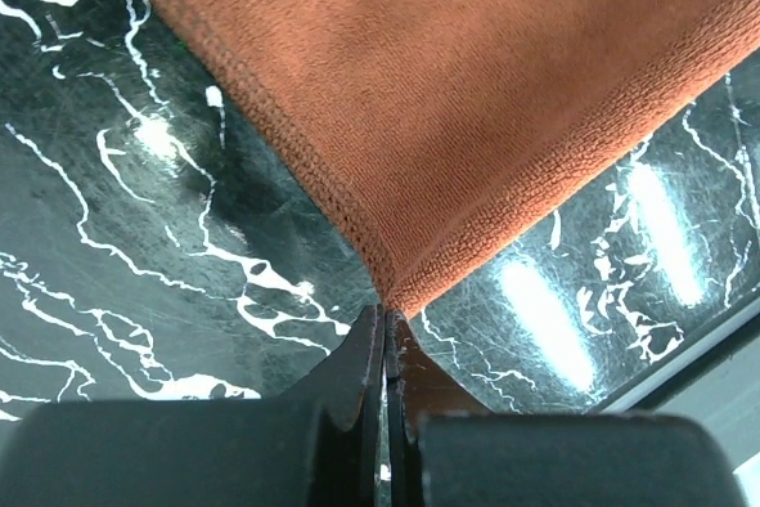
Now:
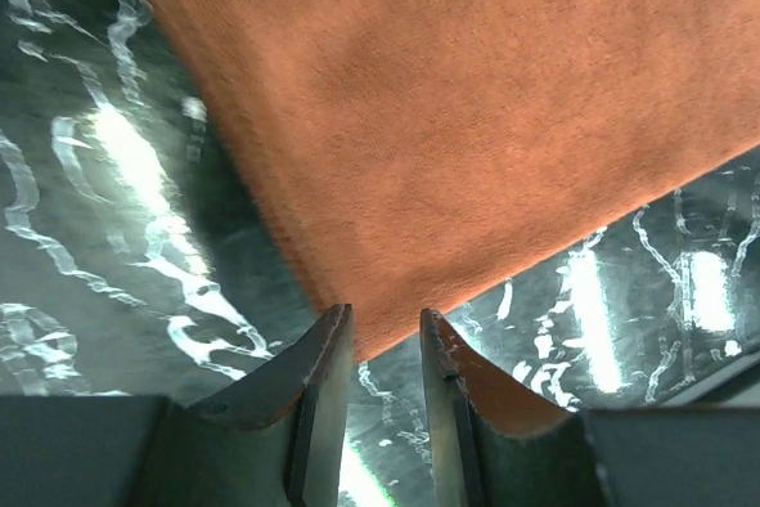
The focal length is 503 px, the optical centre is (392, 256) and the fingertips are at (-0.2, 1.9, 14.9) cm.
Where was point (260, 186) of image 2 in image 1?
[298, 158]
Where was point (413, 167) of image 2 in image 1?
[449, 104]
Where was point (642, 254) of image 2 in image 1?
[697, 155]
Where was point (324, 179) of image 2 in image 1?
[361, 137]
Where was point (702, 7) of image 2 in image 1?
out of view
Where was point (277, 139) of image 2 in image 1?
[305, 108]
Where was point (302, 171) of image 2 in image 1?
[337, 134]
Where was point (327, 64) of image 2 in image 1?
[340, 23]
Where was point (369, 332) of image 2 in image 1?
[423, 282]
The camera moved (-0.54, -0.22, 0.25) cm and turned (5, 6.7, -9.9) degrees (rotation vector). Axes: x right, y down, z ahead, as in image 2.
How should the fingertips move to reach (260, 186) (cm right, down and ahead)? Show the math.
Same point in image 1: (298, 158)
Lens distortion: small
With the camera's turn undone = (298, 158) rotated by (-5, -6.7, 9.9) degrees = (253, 181)
Shift in x = 253 − 260 = -7 px, too small to triangulate
Estimated depth ≈ 17.1 cm
Right of the camera = (x − centre x) × depth ÷ focal length = (260 − 392) × 17.1 ÷ 503 = -4.5 cm
Down from the camera = (y − centre y) × depth ÷ focal length = (186 − 256) × 17.1 ÷ 503 = -2.4 cm
Offset = (right, down, depth) − fingertips = (-4.5, -2.4, 17.1) − (-0.2, 1.9, 14.9) = (-4.3, -4.3, 2.2) cm
Between the fingers? no
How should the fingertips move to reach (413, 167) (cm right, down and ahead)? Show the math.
Same point in image 1: (449, 104)
Lens distortion: small
With the camera's turn undone = (449, 104) rotated by (-5, -6.7, 9.9) degrees = (410, 158)
Shift in y = 158 − 167 = -9 px, too small to triangulate
Estimated depth ≈ 18.0 cm
Right of the camera = (x − centre x) × depth ÷ focal length = (413 − 392) × 18.0 ÷ 503 = 0.8 cm
Down from the camera = (y − centre y) × depth ÷ focal length = (167 − 256) × 18.0 ÷ 503 = -3.2 cm
Offset = (right, down, depth) − fingertips = (0.8, -3.2, 18.0) − (-0.2, 1.9, 14.9) = (1.0, -5.1, 3.1) cm
Between the fingers? no
